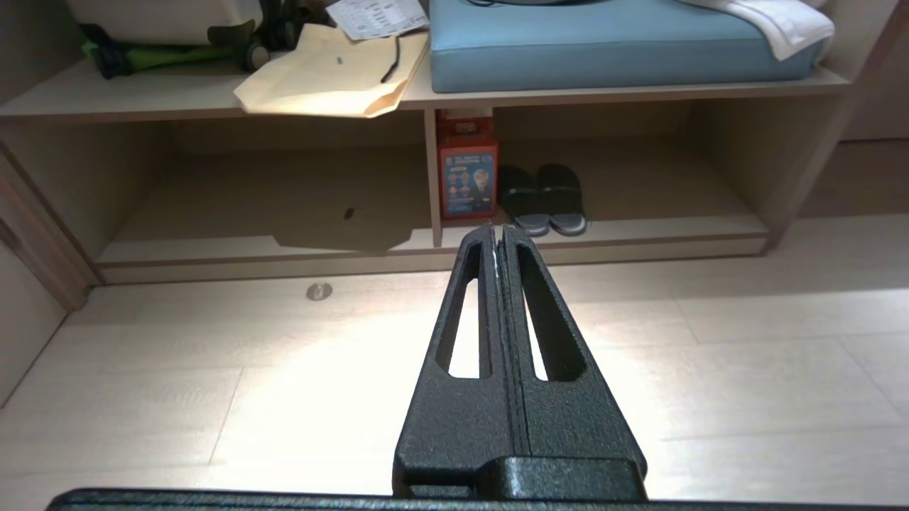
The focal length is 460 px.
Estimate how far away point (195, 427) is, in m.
0.825
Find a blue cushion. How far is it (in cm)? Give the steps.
Location: (607, 43)
Opposite edges: (431, 46), (821, 46)
Apparent span = 821 - 431 = 390 px
Physical span ~ 70.5 cm
Depth = focal length * physical span / apparent span = 460 * 70.5 / 390 = 83.2 cm
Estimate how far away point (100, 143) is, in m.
1.079
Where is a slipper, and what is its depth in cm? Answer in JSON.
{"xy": [557, 178], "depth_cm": 122.0}
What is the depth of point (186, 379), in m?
0.901
